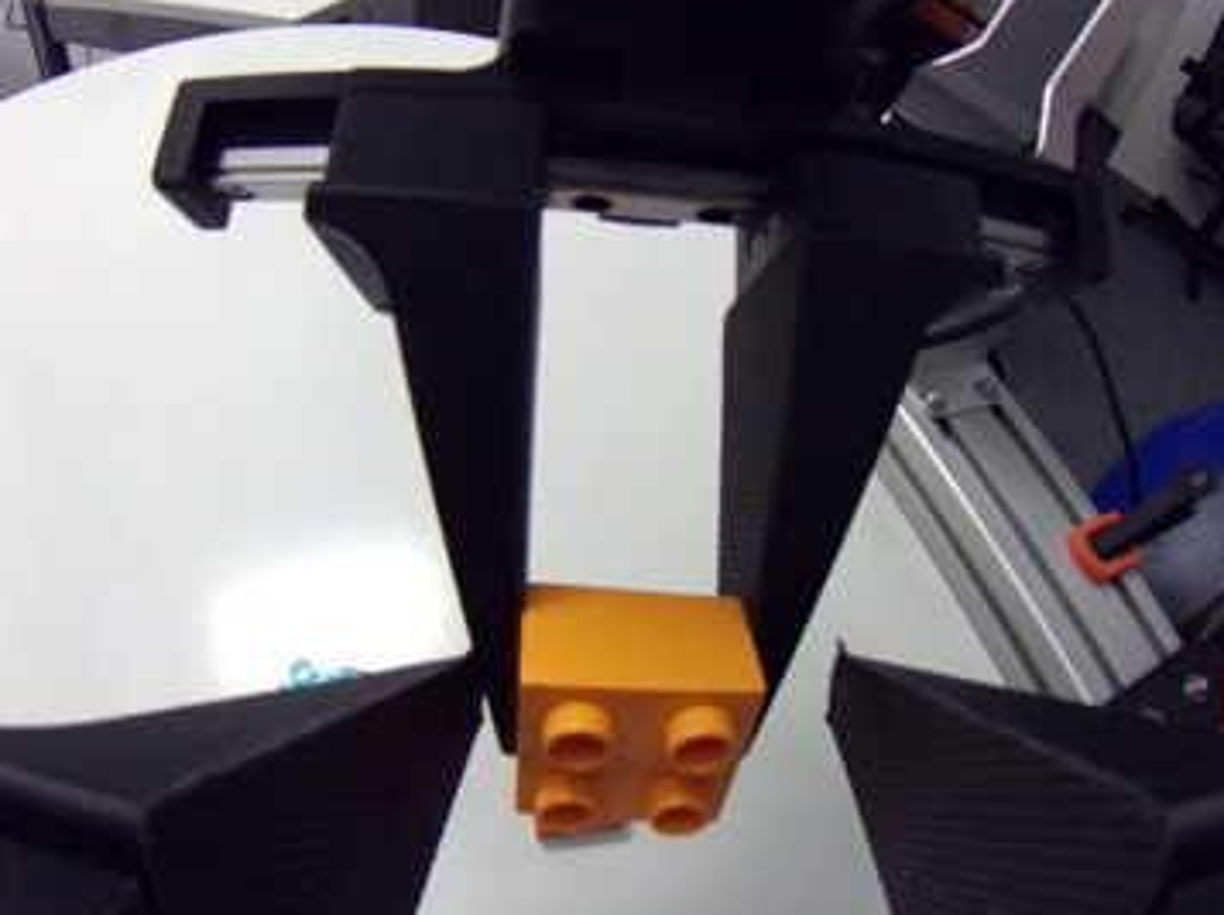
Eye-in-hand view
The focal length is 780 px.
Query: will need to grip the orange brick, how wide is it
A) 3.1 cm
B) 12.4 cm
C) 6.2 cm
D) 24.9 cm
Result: A
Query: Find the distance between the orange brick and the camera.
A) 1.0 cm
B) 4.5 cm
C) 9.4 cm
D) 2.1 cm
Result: C
